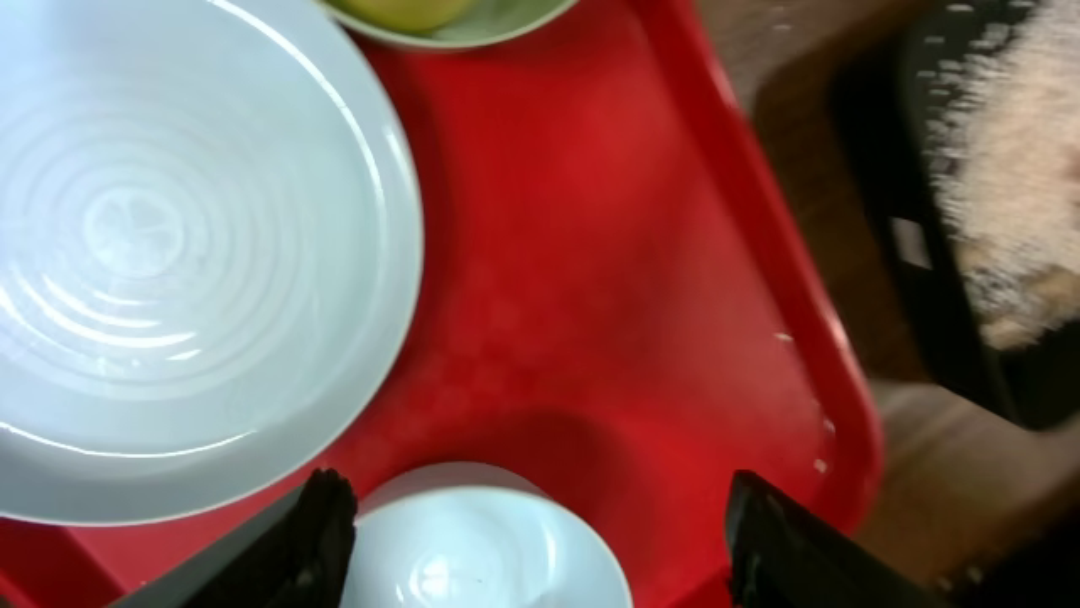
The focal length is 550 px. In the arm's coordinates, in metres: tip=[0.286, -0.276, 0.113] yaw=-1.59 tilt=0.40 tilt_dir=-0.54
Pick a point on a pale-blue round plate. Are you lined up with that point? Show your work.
Pale-blue round plate: at (152, 254)
Spot straight below the gripper: (473, 359)
Gap right in the picture ≈ -0.106 m
Gap up in the picture ≈ 0.040 m
Picture right, in the arm's axes = (cos(yaw), sin(yaw)) = (cos(-1.59), sin(-1.59)) = (-0.019, -1.000)
Picture up, in the arm's axes = (-sin(yaw), cos(yaw)) = (1.000, -0.019)
Move = gap right × picture right + gap up × picture up = -0.106 × (-0.019, -1.000) + 0.040 × (1.000, -0.019) = (0.042, 0.105) m
Goal = tip + move = (0.286, -0.276) + (0.042, 0.105) = (0.328, -0.171) m
Length of the move = √(0.042² + 0.105²) = 0.113 m
Lined up (within 0.02 m)? 0.113 ≥ 0.02, so no
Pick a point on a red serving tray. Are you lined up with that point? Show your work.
Red serving tray: at (677, 304)
Spot straight below the gripper: (473, 359)
Gap right in the picture ≈ 0.085 m
Gap up in the picture ≈ 0.020 m
Picture right, in the arm's axes = (cos(yaw), sin(yaw)) = (cos(-1.59), sin(-1.59)) = (-0.019, -1.000)
Picture up, in the arm's axes = (-sin(yaw), cos(yaw)) = (1.000, -0.019)
Move = gap right × picture right + gap up × picture up = 0.085 × (-0.019, -1.000) + 0.020 × (1.000, -0.019) = (0.018, -0.085) m
Goal = tip + move = (0.286, -0.276) + (0.018, -0.085) = (0.304, -0.361) m
Length of the move = √(0.018² + (-0.085)²) = 0.087 m
Lined up (within 0.02 m)? 0.087 ≥ 0.02, so no
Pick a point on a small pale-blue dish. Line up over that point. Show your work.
Small pale-blue dish: at (481, 549)
Spot straight below the gripper: (473, 359)
Gap right in the picture ≈ 0.003 m
Gap up in the picture ≈ -0.078 m
Picture right, in the arm's axes = (cos(yaw), sin(yaw)) = (cos(-1.59), sin(-1.59)) = (-0.019, -1.000)
Picture up, in the arm's axes = (-sin(yaw), cos(yaw)) = (1.000, -0.019)
Move = gap right × picture right + gap up × picture up = 0.003 × (-0.019, -1.000) + (-0.078) × (1.000, -0.019) = (-0.078, -0.002) m
Goal = tip + move = (0.286, -0.276) + (-0.078, -0.002) = (0.208, -0.278) m
Length of the move = √((-0.078)² + (-0.002)²) = 0.078 m
Lined up before moving (within 0.02 m)? 0.078 ≥ 0.02, so no
